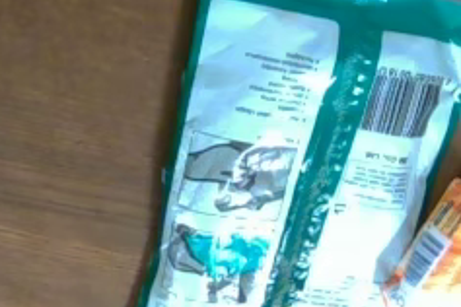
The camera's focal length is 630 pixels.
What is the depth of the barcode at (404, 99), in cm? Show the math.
Real size ≈ 3.1 cm
Endpoints: (394, 135), (412, 72)
Size in pixels = √((412 - 394)² + (135 - 72)²) = 66 px
Depth = focal length · real size / size in pixels = 630 · 3.1 / 66 = 29.6 cm
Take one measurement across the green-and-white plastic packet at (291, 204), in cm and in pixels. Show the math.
Real size ≈ 12.7 cm
Endpoints: (163, 178), (413, 230)
Size in pixels = √((413 - 163)² + (230 - 178)²) = 255 px
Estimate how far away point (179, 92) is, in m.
0.302
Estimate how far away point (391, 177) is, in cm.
30.2
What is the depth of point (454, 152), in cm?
31.6
